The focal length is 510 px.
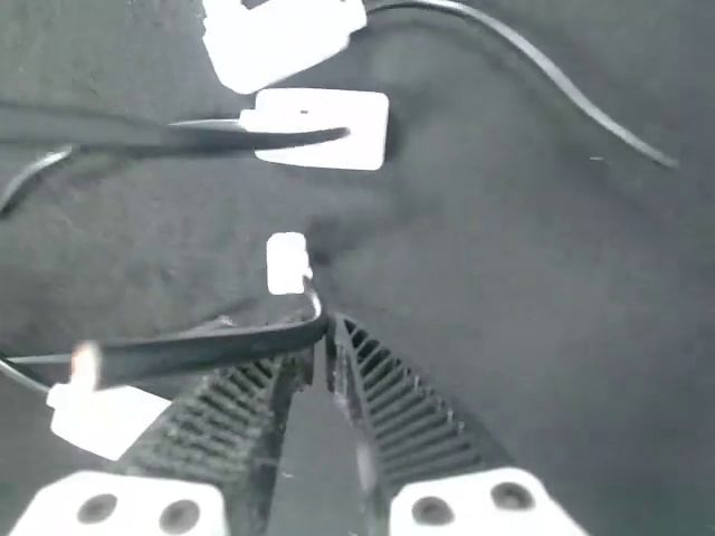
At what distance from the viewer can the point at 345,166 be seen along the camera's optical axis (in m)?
0.209

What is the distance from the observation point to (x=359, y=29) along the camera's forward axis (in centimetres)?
20.2

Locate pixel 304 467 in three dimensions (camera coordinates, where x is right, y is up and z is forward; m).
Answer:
(-0.023, -0.105, 0.258)

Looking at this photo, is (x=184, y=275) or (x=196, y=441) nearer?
(x=196, y=441)

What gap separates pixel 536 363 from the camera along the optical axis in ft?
0.781

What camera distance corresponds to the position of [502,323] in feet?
0.766

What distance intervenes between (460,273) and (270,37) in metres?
0.124

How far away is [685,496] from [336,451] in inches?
6.97

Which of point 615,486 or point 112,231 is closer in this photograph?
point 112,231

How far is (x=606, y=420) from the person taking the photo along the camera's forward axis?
24.5 cm

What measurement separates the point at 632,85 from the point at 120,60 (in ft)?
0.684

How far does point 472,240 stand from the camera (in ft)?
0.734

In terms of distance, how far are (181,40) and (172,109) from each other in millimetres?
28

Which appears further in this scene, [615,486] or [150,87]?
[615,486]

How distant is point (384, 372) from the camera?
4.32 inches

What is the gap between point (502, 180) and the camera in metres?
0.217

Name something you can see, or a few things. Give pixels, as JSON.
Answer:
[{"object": "cord", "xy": [169, 352]}]

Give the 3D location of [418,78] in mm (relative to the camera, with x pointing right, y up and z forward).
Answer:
(27, 74, 207)
